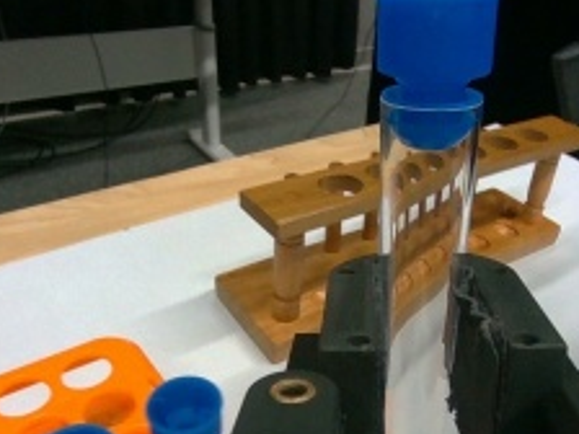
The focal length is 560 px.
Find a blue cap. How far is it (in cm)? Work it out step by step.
Position in the image: (187, 399)
Opposite edges: (151, 423), (221, 423)
Apparent span = 221 - 151 = 70 px
True span: about 1.5 cm
Depth = focal length * true span / apparent span = 560 * 1.5 / 70 = 12.0 cm
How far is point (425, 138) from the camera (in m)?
0.068
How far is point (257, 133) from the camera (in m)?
2.053
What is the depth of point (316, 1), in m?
2.378
